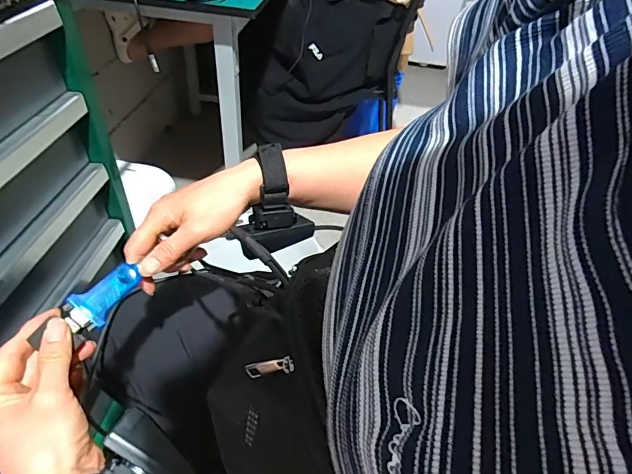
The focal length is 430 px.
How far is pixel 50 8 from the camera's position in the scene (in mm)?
482

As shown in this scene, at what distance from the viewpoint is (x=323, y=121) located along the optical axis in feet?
4.358

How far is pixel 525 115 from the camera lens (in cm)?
20.0

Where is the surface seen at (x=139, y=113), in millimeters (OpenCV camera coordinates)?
(-686, -479, 1649)

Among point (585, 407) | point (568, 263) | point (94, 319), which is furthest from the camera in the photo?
point (94, 319)

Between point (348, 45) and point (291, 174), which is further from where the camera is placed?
point (348, 45)

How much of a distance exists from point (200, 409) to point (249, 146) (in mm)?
924

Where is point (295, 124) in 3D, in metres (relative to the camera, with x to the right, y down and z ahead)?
(-0.064, -0.357, 1.352)

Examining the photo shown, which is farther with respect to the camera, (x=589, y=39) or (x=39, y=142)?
(x=39, y=142)

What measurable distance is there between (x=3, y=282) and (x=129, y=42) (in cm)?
125.5

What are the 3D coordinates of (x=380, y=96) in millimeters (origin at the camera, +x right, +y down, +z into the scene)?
(198, -431, 1299)

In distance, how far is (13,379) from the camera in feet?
1.012

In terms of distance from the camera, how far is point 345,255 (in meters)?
0.275

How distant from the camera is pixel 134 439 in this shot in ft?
0.967

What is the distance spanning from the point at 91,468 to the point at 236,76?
0.860m

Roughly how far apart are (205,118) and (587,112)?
6.497 ft

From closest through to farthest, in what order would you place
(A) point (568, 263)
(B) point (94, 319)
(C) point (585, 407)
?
1. (C) point (585, 407)
2. (A) point (568, 263)
3. (B) point (94, 319)

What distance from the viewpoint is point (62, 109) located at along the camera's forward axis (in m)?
0.532

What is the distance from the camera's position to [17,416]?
0.918 feet

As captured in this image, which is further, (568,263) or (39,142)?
(39,142)

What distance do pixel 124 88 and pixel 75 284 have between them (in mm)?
1155

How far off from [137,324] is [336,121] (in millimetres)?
954

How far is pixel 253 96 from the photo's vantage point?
4.203 ft
